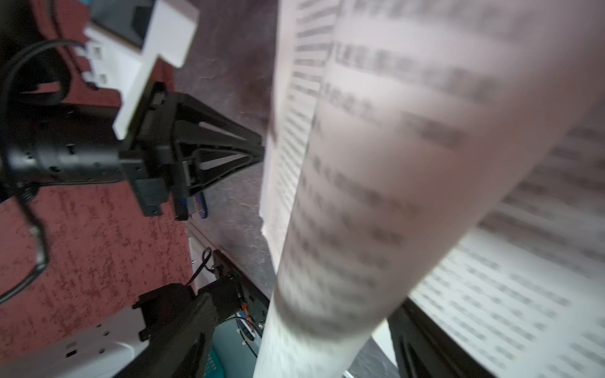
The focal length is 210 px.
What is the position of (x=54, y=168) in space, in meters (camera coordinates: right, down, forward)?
(-0.182, -0.013, 0.157)

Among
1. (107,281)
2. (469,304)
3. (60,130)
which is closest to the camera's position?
(469,304)

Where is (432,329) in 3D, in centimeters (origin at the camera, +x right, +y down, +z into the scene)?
(4.5, 4.5, 7.1)

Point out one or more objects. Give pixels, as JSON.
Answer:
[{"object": "curled page", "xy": [376, 196]}]

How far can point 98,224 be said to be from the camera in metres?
0.49

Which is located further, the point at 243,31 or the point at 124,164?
the point at 243,31

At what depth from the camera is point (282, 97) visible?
0.718 feet

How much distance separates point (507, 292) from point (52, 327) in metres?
0.79

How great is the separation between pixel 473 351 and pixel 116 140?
0.28 meters

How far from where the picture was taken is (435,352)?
64 mm

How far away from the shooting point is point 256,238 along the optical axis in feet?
1.07

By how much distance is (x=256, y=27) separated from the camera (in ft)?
0.77

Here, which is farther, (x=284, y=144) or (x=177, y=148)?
(x=284, y=144)

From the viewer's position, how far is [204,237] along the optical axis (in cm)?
51.9

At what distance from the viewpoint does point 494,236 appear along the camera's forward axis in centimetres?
11.5

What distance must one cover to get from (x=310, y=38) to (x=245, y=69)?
12.2cm

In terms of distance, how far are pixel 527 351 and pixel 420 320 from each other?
0.315 feet

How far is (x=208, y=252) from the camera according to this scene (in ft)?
1.56
